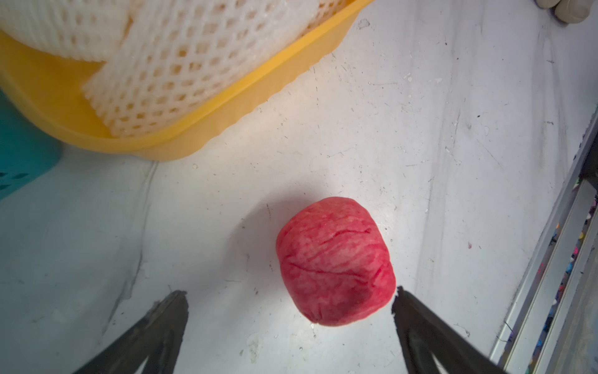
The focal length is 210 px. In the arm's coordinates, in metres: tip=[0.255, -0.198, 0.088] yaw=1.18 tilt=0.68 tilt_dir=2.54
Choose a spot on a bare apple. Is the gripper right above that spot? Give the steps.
Bare apple: at (334, 262)
Going straight down, the gripper lands at: (287, 289)
Error right in the image ≈ 0.022 m
Error up in the image ≈ 0.015 m
Image right, in the arm's axes = (cos(yaw), sin(yaw)) = (cos(1.18), sin(1.18)) = (0.381, 0.925)
Image up, in the arm's axes = (-sin(yaw), cos(yaw)) = (-0.925, 0.381)
Move = error right · image right + error up · image up = 0.022 · (0.381, 0.925) + 0.015 · (-0.925, 0.381) = (-0.005, 0.026) m
Target = tip + move = (0.255, -0.198) + (-0.005, 0.026) = (0.250, -0.172) m
Distance to move = √((-0.005)² + 0.026²) = 0.026 m
Lined up (within 0.02 m)? 0.026 ≥ 0.02, so no
